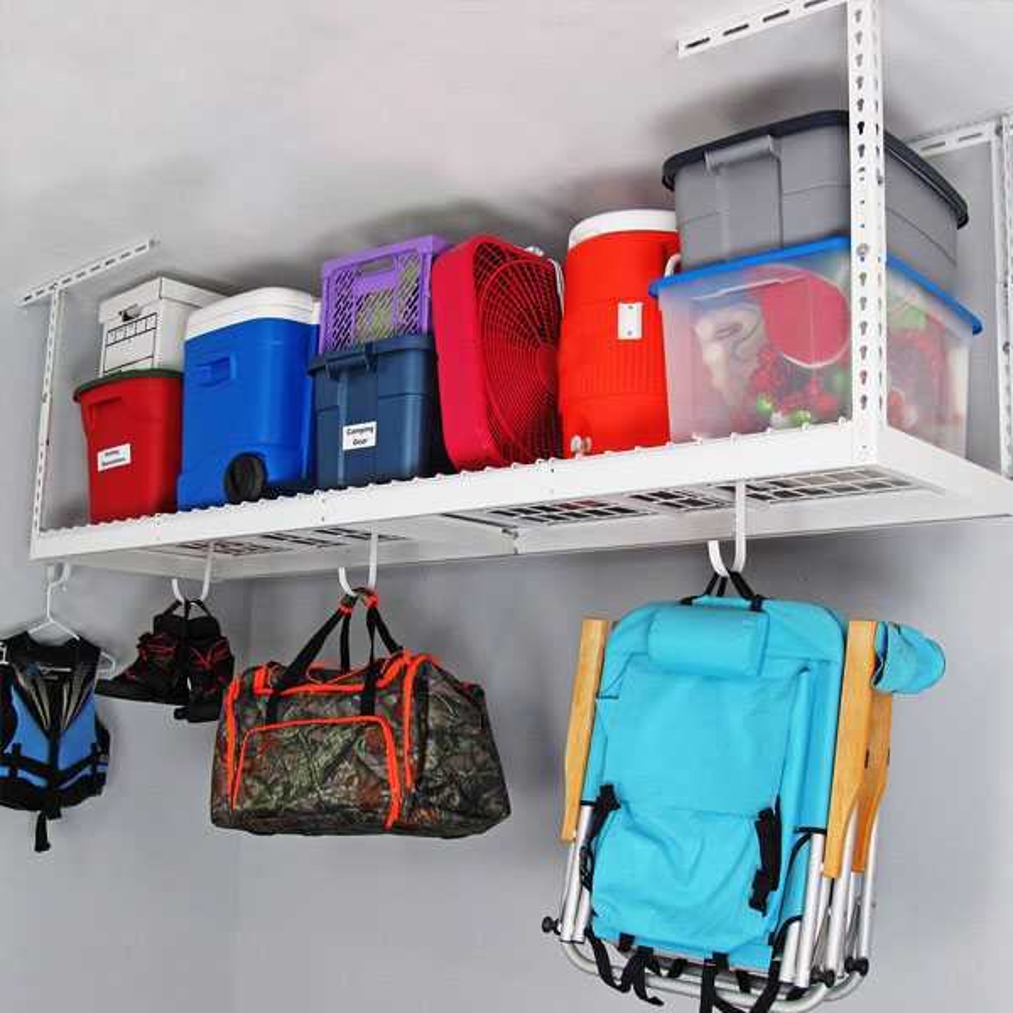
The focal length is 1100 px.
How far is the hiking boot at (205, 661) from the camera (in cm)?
269.3
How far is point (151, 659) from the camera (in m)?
2.656
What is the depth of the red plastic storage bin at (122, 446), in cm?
255.3
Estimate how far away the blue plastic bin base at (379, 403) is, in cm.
210.7
